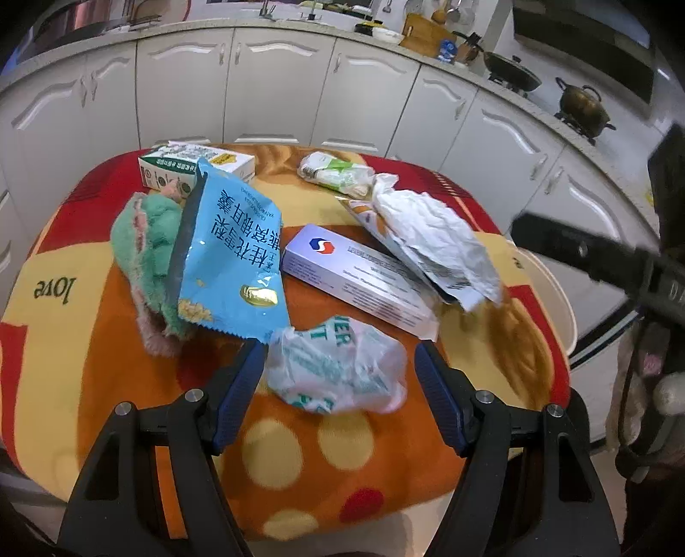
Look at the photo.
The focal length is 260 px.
1. So how far away from us is the point at [398, 356] in this picture? Round it.
Around 0.13 metres.
2. Distance of the point at [272, 400] from the lens? Round it.
Around 0.13 metres.
3. distance from the point at [290, 300] to the point at [402, 293]? Round it.
Around 0.08 metres.
